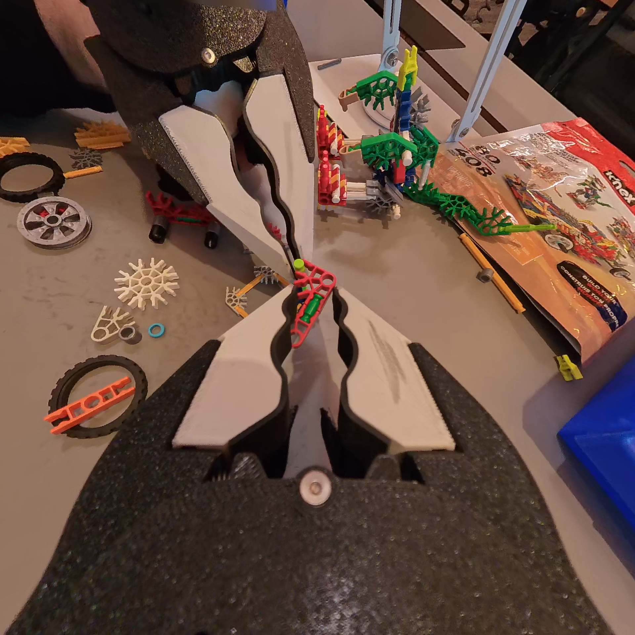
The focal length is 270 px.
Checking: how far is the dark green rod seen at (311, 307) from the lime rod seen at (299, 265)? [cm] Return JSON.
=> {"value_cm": 2.6}
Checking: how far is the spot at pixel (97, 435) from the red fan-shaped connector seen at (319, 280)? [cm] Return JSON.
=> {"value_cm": 14.3}
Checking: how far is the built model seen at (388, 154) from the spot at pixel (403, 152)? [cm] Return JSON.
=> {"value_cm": 1.0}
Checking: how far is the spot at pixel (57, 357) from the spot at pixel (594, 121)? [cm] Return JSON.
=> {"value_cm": 156.2}
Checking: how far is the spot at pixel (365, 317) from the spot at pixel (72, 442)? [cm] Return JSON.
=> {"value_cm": 16.7}
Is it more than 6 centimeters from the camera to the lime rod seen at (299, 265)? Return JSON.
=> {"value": true}
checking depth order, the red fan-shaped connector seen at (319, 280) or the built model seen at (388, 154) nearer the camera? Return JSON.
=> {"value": "red fan-shaped connector"}
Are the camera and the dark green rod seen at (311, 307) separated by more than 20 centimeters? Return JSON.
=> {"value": false}
